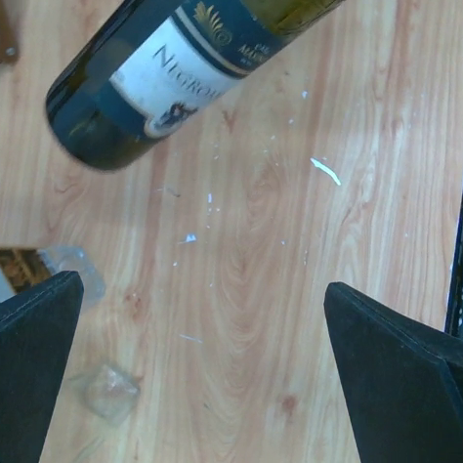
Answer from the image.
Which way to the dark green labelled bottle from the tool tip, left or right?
To reach the dark green labelled bottle, the hand has to go left.

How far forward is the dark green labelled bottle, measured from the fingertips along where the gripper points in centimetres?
The approach-axis offset between the TCP and the dark green labelled bottle is 12.5 cm.

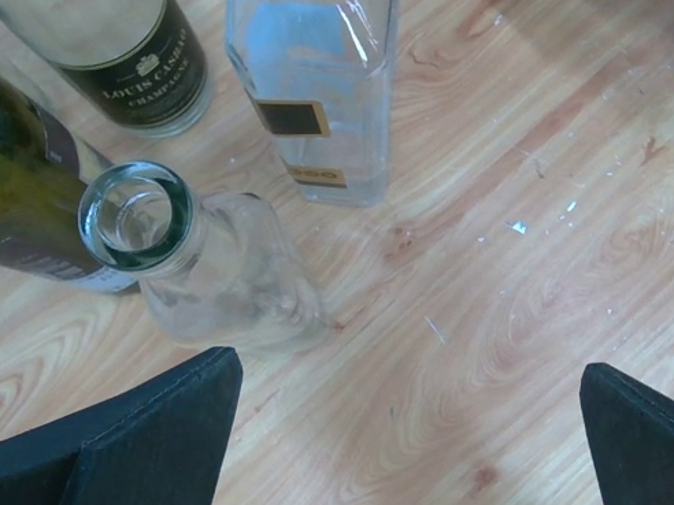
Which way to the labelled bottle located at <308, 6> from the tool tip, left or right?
To reach the labelled bottle located at <308, 6>, the hand has to go left.

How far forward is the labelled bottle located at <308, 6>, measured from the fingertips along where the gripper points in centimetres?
The approach-axis offset between the TCP and the labelled bottle located at <308, 6> is 13.6 cm.

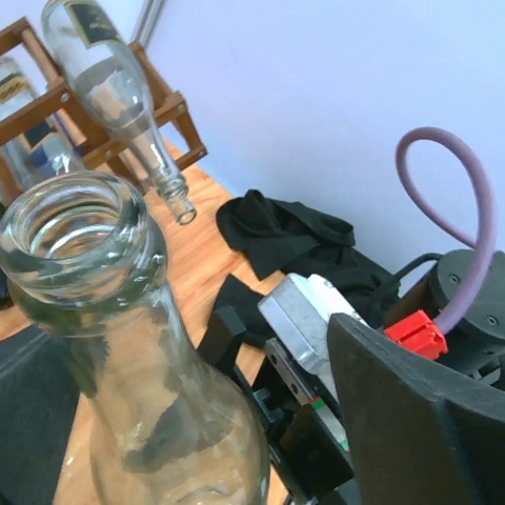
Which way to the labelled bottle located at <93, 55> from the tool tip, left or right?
To reach the labelled bottle located at <93, 55>, the hand has to go left.

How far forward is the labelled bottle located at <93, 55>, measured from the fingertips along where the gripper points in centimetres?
The approach-axis offset between the TCP and the labelled bottle located at <93, 55> is 40.5 cm.

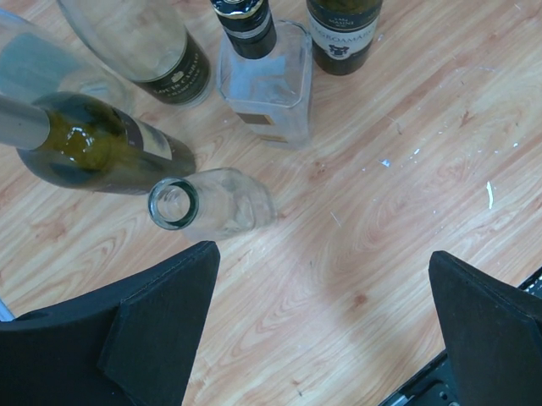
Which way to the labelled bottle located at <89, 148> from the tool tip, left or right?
To reach the labelled bottle located at <89, 148>, the hand has to go left.

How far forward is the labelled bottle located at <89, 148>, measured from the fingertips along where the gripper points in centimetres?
The approach-axis offset between the TCP and the labelled bottle located at <89, 148> is 11.7 cm.

